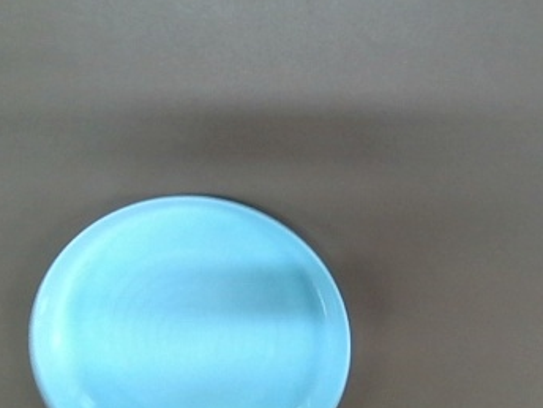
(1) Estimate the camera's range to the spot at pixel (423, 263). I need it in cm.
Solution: Approx. 35.5 cm
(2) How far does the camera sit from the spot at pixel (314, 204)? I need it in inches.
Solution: Approx. 13.7 in
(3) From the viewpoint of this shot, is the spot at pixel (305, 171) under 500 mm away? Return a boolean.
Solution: True
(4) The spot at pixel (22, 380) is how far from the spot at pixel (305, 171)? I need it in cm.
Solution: Approx. 21.5 cm
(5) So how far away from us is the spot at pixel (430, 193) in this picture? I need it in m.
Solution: Approx. 0.346 m
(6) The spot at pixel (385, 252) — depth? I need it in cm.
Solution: Approx. 35.3 cm
